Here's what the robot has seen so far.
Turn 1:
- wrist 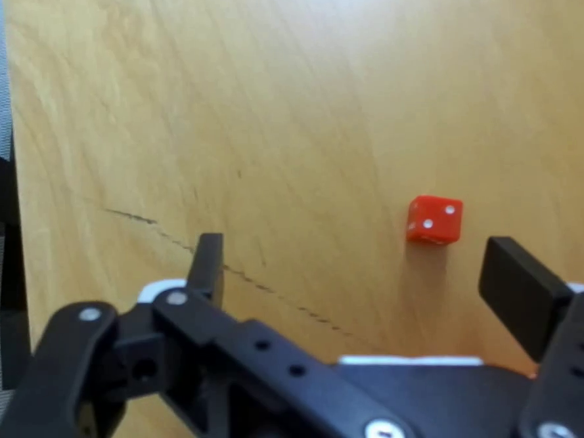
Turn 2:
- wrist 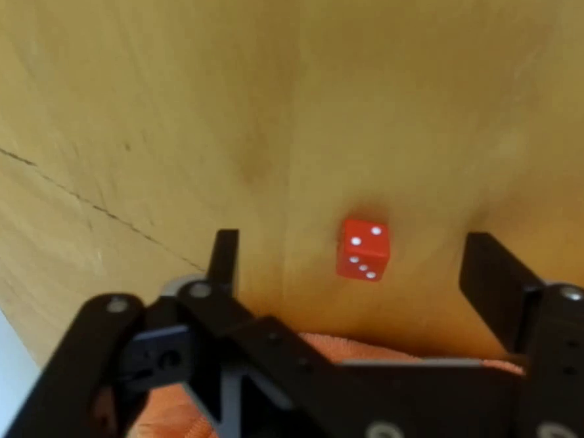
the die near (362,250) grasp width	1.7 cm.
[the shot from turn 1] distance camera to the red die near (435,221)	17.0 cm.
